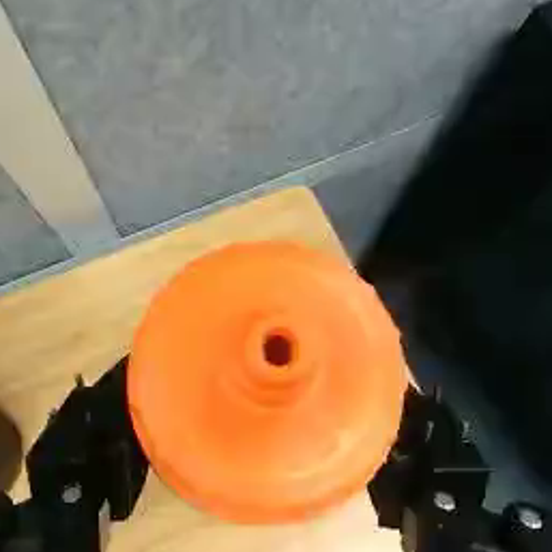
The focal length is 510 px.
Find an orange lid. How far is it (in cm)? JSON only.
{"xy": [267, 374], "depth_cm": 10.3}
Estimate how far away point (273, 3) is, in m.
0.268
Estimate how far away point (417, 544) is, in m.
0.114
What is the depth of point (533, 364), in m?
0.504
